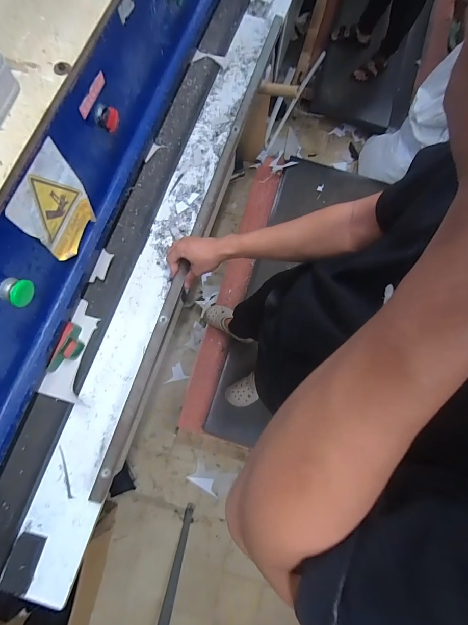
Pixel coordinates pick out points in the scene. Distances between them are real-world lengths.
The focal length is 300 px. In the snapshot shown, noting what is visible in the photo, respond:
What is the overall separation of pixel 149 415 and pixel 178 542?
0.59 meters

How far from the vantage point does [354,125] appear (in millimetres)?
2014

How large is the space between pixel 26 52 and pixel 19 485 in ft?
2.32

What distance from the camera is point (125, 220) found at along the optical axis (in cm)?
66.2

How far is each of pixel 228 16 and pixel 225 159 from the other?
1.505 feet

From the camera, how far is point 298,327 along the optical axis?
0.42m

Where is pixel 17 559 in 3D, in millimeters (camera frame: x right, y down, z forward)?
(-377, 430, 516)

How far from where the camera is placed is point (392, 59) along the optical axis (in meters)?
1.88

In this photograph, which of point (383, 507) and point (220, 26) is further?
point (220, 26)

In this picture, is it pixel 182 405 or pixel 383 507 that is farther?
pixel 182 405

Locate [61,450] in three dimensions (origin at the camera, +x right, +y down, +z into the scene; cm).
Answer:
(-33.3, 26.5, 57.1)

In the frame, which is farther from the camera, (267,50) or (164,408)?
(164,408)

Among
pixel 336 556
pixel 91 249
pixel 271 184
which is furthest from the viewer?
pixel 271 184

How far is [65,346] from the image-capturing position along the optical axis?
0.55 metres

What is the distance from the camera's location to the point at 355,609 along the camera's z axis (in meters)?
0.15

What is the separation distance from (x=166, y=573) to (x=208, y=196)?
161.1 cm

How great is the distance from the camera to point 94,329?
1.949 feet

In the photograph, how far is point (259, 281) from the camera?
4.883 feet

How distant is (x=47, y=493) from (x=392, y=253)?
2.267 feet

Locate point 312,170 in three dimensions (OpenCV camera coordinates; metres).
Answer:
(0.457, -0.826, 1.729)

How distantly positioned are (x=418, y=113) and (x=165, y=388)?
1.80 metres

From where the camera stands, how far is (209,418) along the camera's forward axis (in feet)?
4.51

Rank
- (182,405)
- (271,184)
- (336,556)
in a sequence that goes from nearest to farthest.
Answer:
(336,556) → (182,405) → (271,184)
